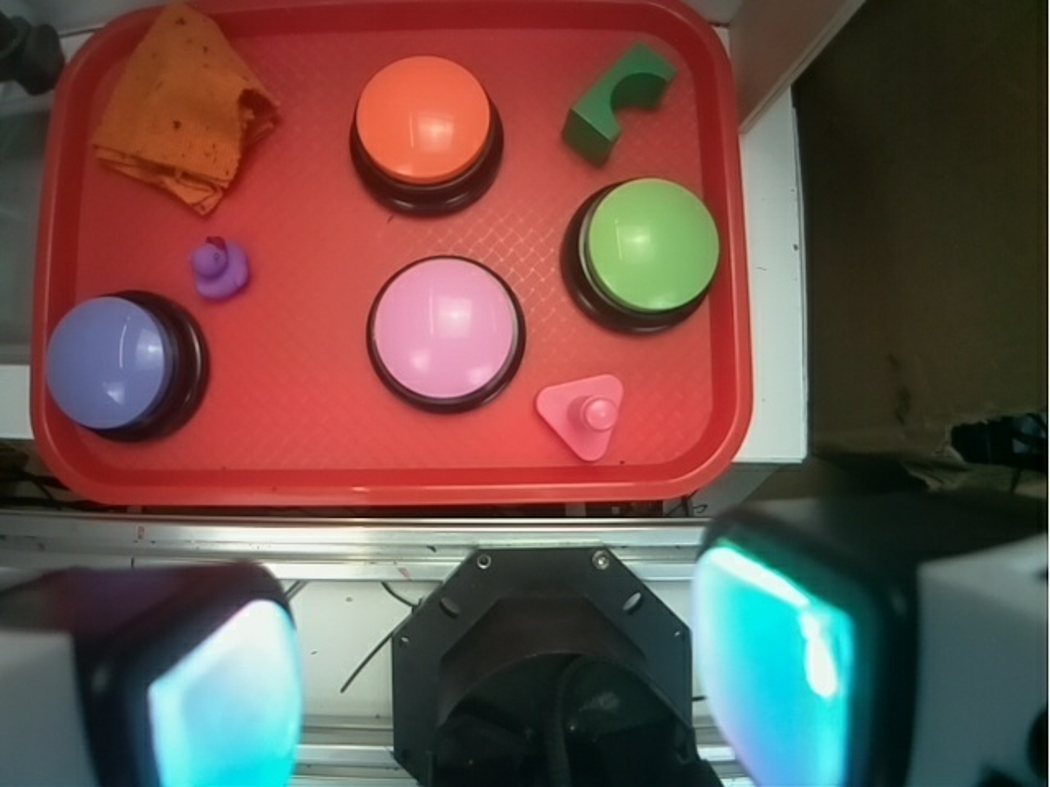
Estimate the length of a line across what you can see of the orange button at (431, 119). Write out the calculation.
True size ≈ 6.9 cm
Edge pixels: (356, 119), (489, 119)
Apparent size = 489 - 356 = 133 px
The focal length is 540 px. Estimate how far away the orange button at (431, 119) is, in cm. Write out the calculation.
Depth = focal length × true size / apparent size = 540 × 6.9 / 133 = 28.0 cm
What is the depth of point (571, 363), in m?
0.301
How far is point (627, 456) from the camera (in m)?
0.300
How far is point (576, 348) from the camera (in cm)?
30.2
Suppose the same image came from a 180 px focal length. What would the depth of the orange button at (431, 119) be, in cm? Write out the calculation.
Depth = focal length × true size / apparent size = 180 × 6.9 / 133 = 9.3 cm
